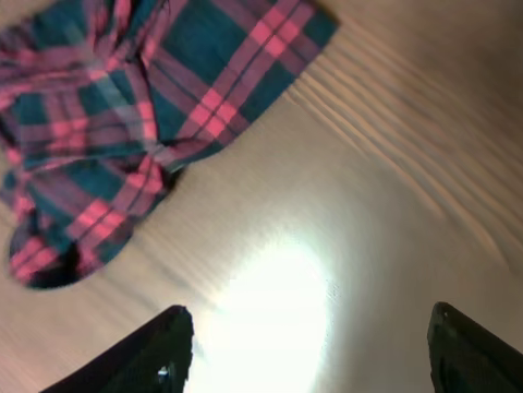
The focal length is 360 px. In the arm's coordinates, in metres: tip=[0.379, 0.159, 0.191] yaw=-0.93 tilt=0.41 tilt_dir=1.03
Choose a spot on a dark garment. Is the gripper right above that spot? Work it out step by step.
Dark garment: pixel (111, 91)
Spot straight below the gripper: (340, 220)
Offset right in the image ~ -0.198 m
Offset up in the image ~ 0.107 m
Image right, in the arm's axes = (cos(yaw), sin(yaw)) = (cos(-0.93), sin(-0.93)) = (0.598, -0.802)
Image up, in the arm's axes = (-sin(yaw), cos(yaw)) = (0.802, 0.598)
Move = offset right * image right + offset up * image up = -0.198 * (0.598, -0.802) + 0.107 * (0.802, 0.598) = (-0.033, 0.223) m
New position = tip + move = (0.379, 0.159) + (-0.033, 0.223) = (0.346, 0.382) m
Length of the move = sqrt((-0.033)**2 + 0.223**2) = 0.225 m
Lined up (within 0.02 m)? 0.225 >= 0.02, so no
